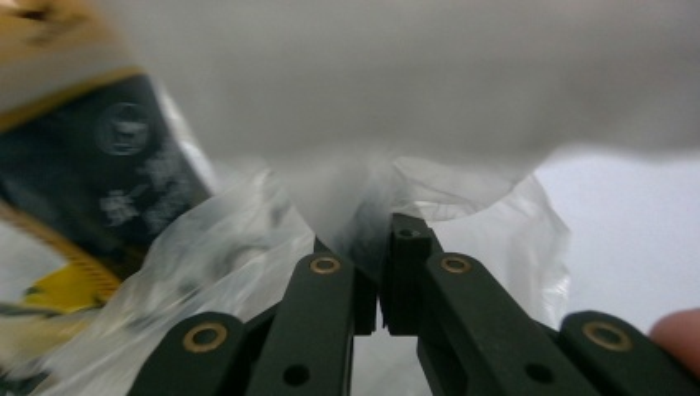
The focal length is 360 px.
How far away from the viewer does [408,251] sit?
7.8cm

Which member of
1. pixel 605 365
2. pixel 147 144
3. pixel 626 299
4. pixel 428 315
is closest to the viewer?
pixel 605 365

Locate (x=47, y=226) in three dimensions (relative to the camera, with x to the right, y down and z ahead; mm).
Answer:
(-77, 7, 90)

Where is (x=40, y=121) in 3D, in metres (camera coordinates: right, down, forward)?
(-0.063, -0.016, 0.073)

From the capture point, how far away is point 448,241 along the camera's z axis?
18.0 centimetres

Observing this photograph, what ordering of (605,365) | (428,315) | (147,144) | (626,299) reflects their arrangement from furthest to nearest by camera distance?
1. (626,299)
2. (147,144)
3. (428,315)
4. (605,365)

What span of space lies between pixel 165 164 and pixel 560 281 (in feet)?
0.507

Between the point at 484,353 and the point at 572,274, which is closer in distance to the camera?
the point at 484,353

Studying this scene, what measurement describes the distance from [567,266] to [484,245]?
3.6cm

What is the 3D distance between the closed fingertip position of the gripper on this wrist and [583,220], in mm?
117

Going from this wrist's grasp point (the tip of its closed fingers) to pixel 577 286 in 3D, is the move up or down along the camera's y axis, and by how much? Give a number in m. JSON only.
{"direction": "down", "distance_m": 0.030}

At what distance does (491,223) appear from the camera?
18.2cm

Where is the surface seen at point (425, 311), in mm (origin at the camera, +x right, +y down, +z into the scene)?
(16, 24, 75)

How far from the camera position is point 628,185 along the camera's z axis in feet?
0.588

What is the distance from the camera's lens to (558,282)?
14.7cm

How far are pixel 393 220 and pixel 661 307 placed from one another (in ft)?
0.419

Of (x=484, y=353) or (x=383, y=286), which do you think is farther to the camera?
(x=383, y=286)

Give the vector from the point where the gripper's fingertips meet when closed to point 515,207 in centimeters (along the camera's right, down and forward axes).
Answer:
(7.6, -0.2, 7.1)

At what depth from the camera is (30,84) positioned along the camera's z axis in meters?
0.068

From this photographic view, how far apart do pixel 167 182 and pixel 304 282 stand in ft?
0.207

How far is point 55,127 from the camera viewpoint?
7.5 centimetres

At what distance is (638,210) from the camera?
0.556ft

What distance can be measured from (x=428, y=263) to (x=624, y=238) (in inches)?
5.52

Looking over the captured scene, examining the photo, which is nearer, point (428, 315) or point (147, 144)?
point (428, 315)

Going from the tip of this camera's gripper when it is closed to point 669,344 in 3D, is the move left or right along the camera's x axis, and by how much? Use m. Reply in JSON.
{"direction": "right", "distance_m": 0.040}

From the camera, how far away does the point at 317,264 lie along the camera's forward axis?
0.075 meters

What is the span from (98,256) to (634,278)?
0.650ft
